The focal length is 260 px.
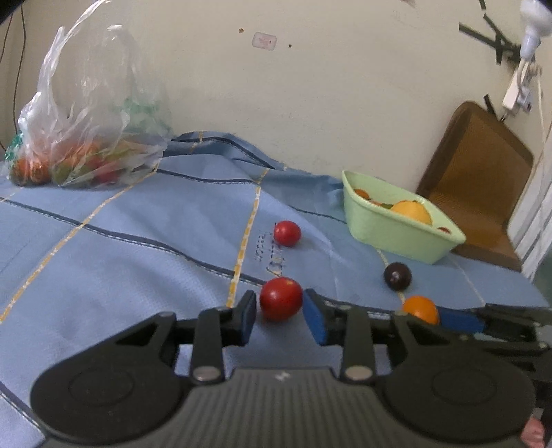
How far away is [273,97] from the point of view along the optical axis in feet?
1.174

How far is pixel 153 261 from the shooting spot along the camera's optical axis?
0.181 meters

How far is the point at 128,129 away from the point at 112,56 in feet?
0.344

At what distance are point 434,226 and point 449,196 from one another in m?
0.155

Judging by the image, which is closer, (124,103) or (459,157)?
(124,103)

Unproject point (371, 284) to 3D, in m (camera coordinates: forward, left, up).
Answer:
(0.234, -0.085, -0.047)

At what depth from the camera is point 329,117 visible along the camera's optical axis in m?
0.381

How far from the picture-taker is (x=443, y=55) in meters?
0.303

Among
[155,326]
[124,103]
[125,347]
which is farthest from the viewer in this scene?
[124,103]

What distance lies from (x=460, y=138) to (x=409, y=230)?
0.278 m

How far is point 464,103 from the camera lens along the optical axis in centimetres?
33.7

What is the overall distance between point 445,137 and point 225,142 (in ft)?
1.293

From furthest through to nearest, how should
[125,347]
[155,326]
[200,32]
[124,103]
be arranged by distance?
[200,32]
[124,103]
[155,326]
[125,347]

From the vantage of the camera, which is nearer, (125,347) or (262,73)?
(125,347)

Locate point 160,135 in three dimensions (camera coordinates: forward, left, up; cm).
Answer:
(31.1, 17.0, 14.1)

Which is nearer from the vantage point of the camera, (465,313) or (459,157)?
(465,313)

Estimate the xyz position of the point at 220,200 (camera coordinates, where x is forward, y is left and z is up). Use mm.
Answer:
(295, 73, 42)

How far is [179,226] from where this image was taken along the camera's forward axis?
0.231m

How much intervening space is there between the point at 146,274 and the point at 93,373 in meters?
0.131

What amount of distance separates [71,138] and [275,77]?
299 mm

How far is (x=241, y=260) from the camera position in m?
0.216

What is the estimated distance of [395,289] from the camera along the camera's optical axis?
0.230 meters

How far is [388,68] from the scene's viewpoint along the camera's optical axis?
32.9cm
